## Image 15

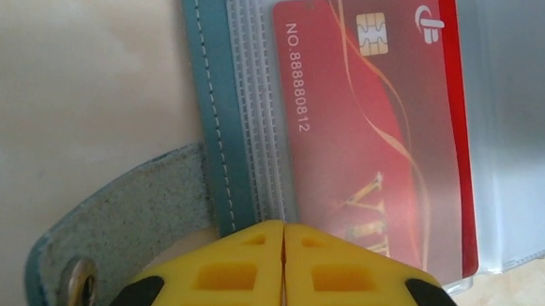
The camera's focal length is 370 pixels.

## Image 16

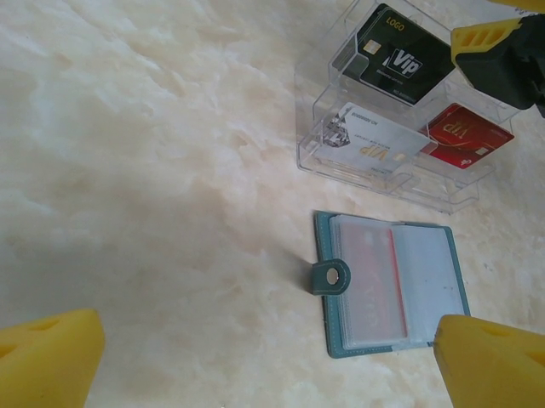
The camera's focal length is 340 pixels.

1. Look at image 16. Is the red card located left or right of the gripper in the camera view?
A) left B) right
B
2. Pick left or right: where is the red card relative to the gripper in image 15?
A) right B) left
A
